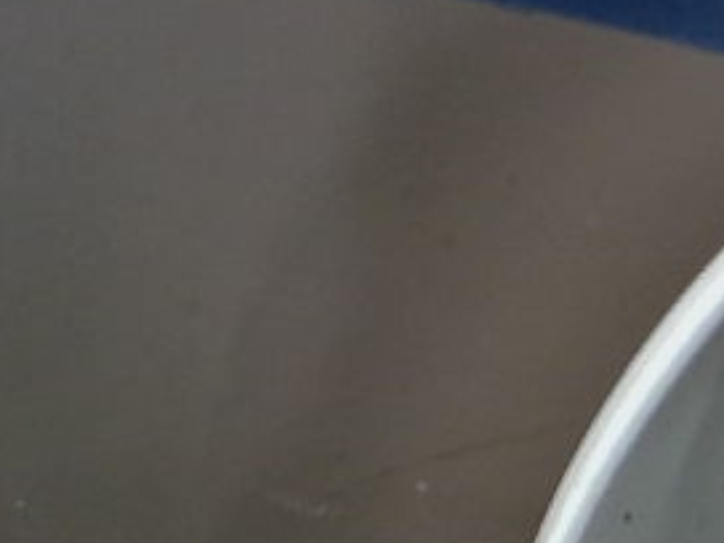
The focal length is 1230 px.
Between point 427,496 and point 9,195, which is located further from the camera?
point 427,496

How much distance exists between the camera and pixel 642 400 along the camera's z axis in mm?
132

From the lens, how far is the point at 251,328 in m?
0.151

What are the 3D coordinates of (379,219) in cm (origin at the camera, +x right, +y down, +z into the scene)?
(0.2, -0.6, 15.0)

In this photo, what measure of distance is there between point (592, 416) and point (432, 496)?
0.078ft

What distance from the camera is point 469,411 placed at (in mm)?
160

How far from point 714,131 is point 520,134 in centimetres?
2.5

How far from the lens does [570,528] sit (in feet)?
0.440

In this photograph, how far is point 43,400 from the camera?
0.148m

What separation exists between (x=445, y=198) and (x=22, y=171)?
5.0 centimetres

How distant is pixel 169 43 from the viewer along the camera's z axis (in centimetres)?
13.9

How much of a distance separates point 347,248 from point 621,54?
0.040m

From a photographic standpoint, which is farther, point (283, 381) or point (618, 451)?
point (283, 381)

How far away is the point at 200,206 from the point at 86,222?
13mm

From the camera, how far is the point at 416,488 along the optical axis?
0.162 m

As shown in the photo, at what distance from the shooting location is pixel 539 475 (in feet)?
0.540

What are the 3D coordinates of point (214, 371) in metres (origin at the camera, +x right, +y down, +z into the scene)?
(-0.018, 0.012, 0.151)

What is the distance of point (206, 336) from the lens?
0.150 m

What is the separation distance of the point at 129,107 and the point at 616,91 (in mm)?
58

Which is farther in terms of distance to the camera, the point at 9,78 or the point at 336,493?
the point at 336,493

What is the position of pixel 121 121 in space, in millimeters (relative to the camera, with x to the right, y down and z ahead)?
(-27, -17, 140)
